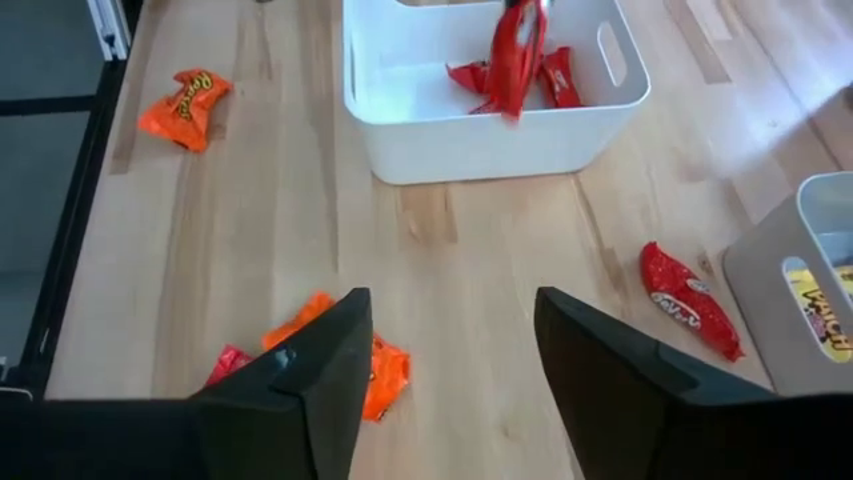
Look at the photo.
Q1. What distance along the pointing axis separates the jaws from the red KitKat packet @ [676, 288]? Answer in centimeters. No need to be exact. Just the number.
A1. 16

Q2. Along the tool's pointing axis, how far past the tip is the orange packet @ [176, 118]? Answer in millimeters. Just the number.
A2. 254

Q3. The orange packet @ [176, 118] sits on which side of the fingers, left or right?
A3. left

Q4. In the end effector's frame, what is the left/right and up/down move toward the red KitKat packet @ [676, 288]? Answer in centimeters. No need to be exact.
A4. 15 to the right / 7 down

